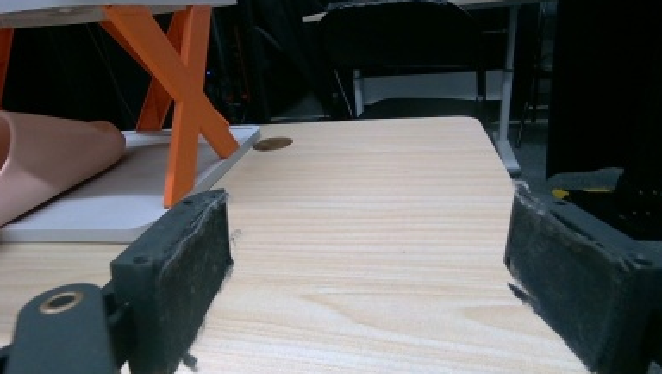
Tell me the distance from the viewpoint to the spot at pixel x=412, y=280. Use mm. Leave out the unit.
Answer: 216
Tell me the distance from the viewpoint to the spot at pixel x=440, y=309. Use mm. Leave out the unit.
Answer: 195
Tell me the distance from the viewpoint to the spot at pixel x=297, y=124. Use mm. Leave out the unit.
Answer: 523
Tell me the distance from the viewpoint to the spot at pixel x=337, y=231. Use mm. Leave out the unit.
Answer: 270
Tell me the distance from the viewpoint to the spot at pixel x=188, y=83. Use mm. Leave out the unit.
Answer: 326
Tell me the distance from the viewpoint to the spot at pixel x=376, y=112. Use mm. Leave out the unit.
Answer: 1259
